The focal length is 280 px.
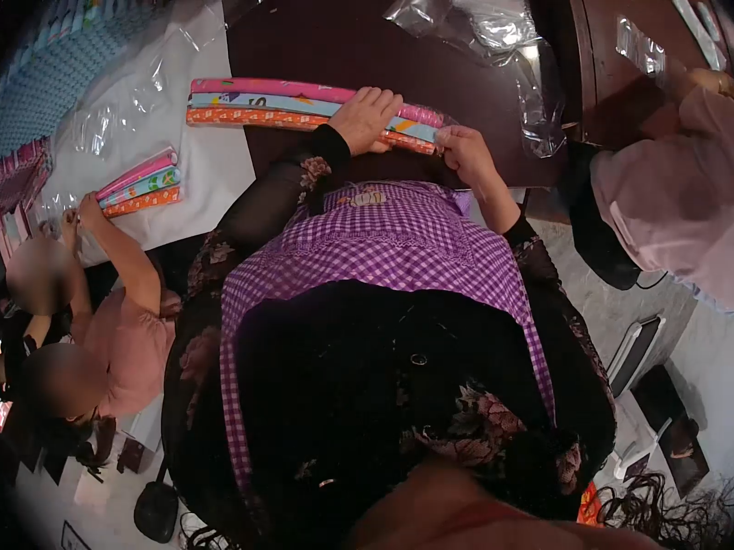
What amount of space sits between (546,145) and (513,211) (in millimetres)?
202

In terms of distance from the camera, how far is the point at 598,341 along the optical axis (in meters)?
1.717

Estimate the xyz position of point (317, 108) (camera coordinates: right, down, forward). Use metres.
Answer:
(-0.084, -0.268, 0.393)

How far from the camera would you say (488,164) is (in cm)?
37.3

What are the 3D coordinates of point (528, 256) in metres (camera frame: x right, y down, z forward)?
(0.226, -0.027, 0.351)

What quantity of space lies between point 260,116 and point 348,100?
0.496 ft

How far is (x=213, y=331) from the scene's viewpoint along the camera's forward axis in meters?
0.197

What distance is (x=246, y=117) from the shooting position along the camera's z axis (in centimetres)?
39.6

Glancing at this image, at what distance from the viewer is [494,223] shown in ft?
1.253

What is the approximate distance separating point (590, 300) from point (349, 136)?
196.2 cm

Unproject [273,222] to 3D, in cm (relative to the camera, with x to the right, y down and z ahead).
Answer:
(-10.2, -5.8, 29.3)

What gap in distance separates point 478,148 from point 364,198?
19.2 cm

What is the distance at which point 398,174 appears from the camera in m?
2.309

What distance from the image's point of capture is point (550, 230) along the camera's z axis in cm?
127.2

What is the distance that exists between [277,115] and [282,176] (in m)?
0.154

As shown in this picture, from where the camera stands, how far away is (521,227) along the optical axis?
1.239 feet

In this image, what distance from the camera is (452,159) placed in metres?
0.414
